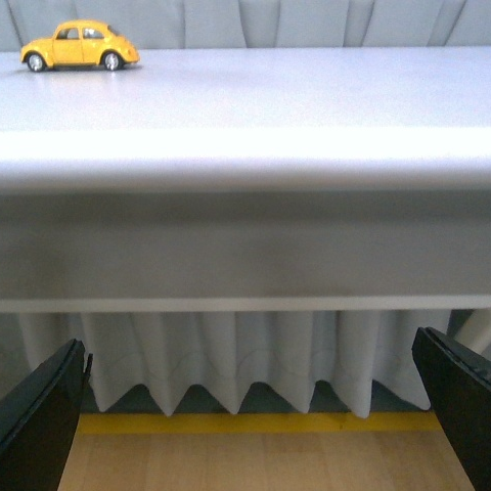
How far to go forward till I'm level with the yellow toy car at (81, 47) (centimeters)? About 37.3 centimeters along the axis.
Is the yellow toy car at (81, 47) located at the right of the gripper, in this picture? no
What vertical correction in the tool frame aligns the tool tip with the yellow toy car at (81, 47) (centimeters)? You'd move 4.3 centimeters up.
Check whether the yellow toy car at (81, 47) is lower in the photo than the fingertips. No.
